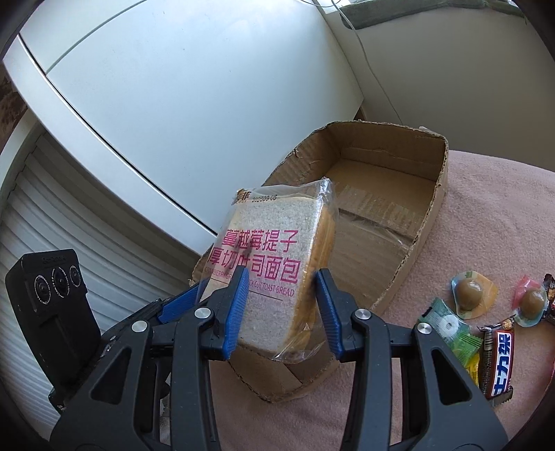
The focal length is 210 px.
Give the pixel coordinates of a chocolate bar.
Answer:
[498, 364]

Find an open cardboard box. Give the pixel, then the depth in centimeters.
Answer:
(388, 215), 20.0 centimeters

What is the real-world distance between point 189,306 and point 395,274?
0.147 meters

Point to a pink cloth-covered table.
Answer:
(486, 215)

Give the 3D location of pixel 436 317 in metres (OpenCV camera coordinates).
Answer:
(0.125, 0.078, 0.121)

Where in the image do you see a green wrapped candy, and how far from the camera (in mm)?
(447, 325), 111 mm

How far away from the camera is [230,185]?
327 millimetres

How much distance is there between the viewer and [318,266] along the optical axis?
0.110 meters

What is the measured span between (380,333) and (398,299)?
117 millimetres

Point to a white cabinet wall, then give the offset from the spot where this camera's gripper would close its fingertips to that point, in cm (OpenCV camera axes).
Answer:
[173,104], offset (-14.3, -19.1, 10.5)

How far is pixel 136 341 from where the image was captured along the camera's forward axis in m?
0.054

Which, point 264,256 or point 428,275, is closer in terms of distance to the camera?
point 264,256

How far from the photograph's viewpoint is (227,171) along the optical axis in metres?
0.317

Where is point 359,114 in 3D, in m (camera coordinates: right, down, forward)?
(0.273, -0.354, 0.624)

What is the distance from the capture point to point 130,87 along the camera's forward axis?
184 mm

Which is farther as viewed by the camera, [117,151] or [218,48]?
[218,48]

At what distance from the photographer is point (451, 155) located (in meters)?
0.189

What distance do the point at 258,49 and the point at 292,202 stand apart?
0.350m

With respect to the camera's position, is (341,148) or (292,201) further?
(341,148)

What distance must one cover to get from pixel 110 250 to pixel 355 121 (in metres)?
0.449

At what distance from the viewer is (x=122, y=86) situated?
6.90 inches

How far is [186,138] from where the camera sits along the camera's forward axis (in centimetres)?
26.0
